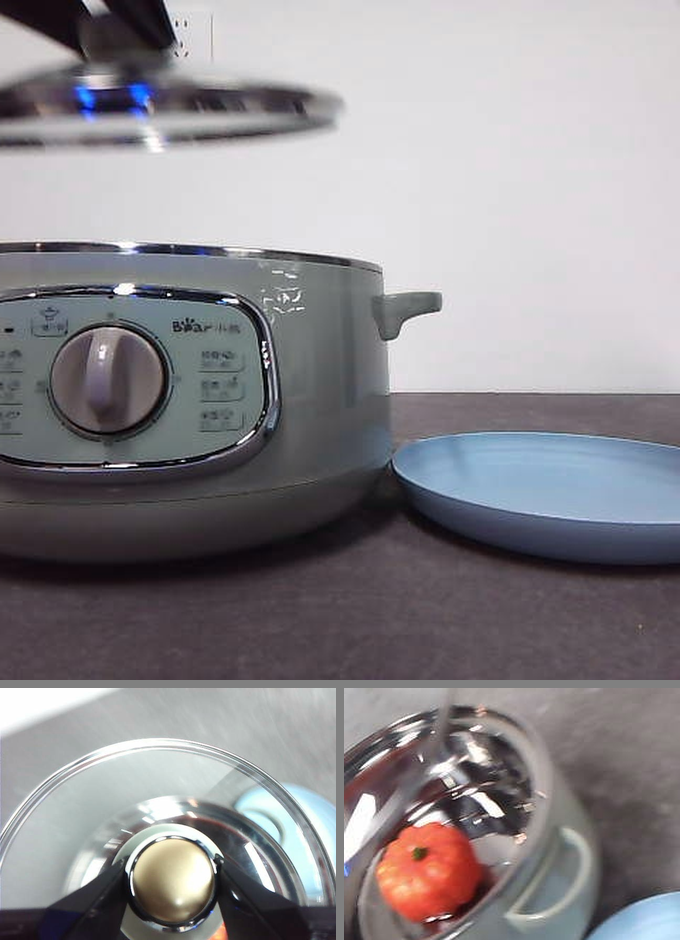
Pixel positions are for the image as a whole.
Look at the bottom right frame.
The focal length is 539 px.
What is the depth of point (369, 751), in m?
0.468
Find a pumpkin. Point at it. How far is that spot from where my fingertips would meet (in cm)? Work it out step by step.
Where the fingertips would meet: pixel (516, 902), depth ≈ 13.4 cm
Pumpkin: pixel (429, 869), depth ≈ 40.0 cm
Forward = object depth - fingertip depth = 40.0 - 13.4 = 26.6 cm
Right of the fingertips ≈ -6.4 cm
Down from the fingertips ≈ 2.7 cm
Straight-line distance = √(forward² + right² + down²) = √(26.6² + (-6.4)² + 2.7²) = 27.5 cm
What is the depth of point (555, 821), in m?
0.359
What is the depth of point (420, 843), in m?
0.415
